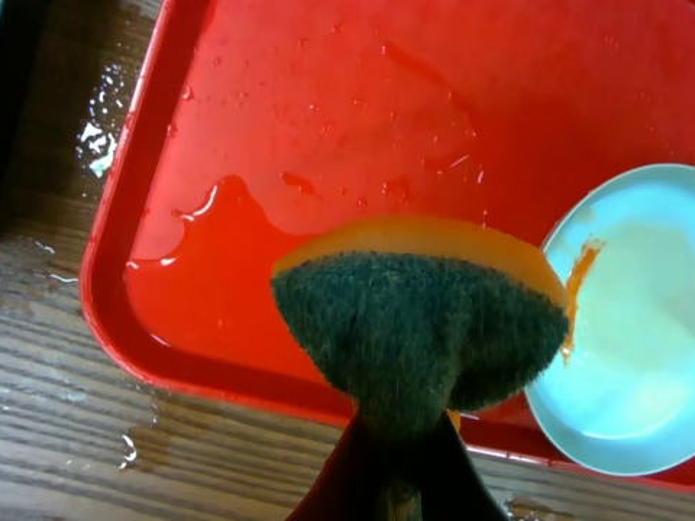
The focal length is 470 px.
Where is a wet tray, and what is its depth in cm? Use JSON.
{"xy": [372, 117], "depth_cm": 23.5}
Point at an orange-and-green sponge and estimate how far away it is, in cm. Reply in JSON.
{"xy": [417, 326], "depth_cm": 7.4}
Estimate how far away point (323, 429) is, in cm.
24.7
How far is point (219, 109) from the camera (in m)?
0.216
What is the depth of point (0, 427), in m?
0.209
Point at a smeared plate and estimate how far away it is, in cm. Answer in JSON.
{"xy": [663, 319], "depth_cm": 29.6}
